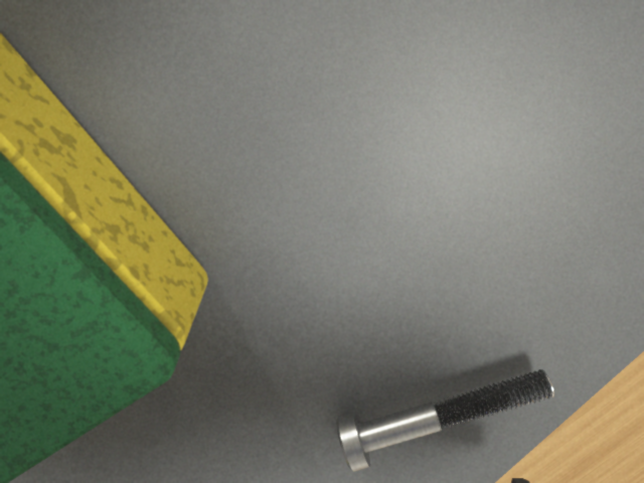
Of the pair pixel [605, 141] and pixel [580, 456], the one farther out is pixel [580, 456].
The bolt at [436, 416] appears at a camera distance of 10.2 cm.
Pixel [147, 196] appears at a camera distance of 9.1 cm.
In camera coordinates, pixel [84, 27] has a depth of 8.1 cm.
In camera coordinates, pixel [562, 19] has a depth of 8.3 cm.
